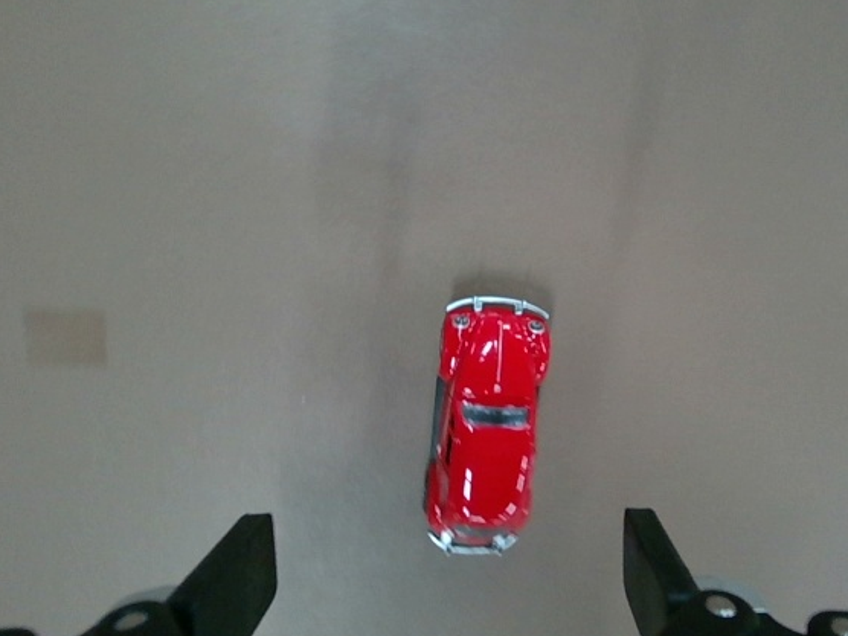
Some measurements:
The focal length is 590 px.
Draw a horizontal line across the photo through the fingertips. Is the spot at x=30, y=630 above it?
No.
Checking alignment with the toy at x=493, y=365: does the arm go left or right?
My answer: right.
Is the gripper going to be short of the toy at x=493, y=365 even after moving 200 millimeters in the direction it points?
No.
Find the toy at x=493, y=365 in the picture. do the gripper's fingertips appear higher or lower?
In the picture, the gripper's fingertips appear lower than the toy at x=493, y=365.
